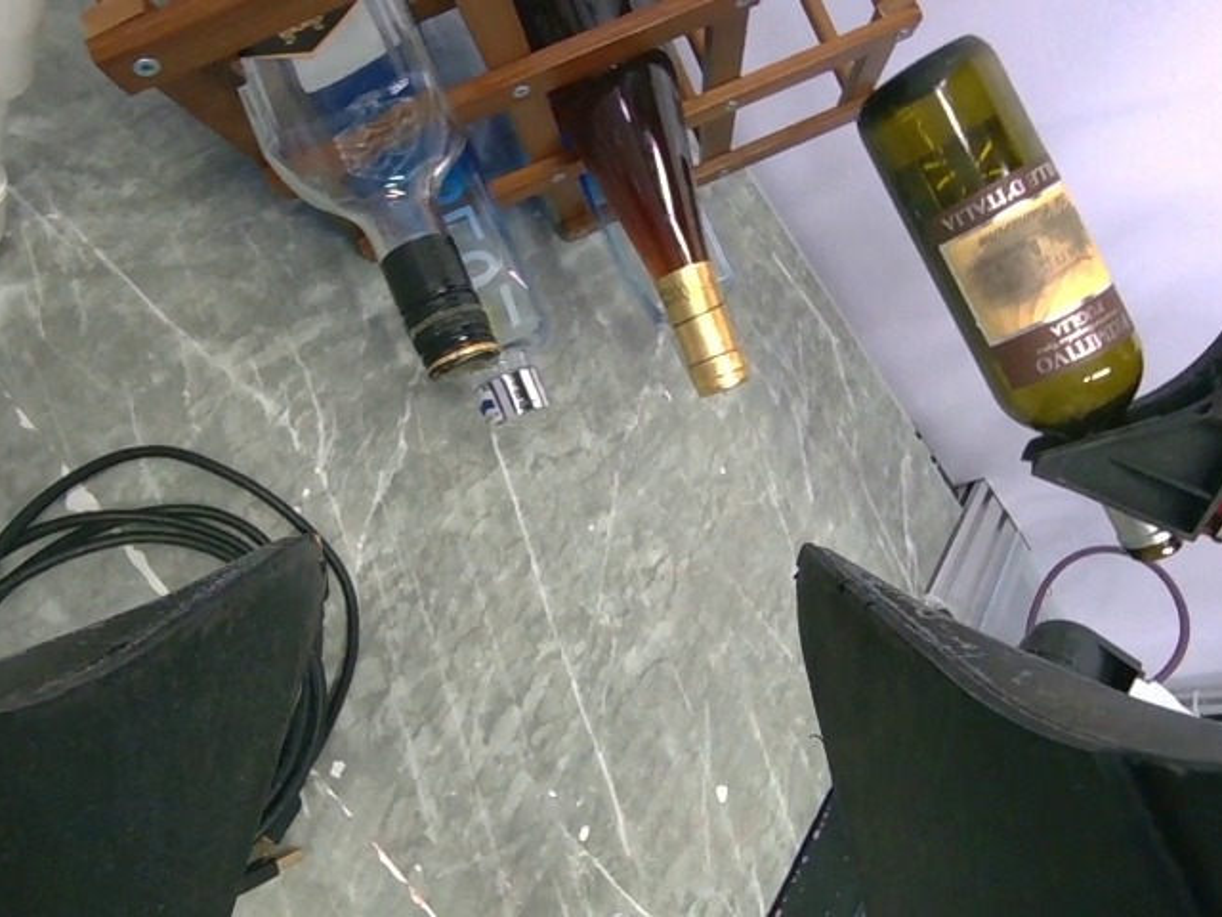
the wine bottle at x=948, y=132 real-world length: 20.6 cm
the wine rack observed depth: 24.6 cm
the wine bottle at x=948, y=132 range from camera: 40.2 cm
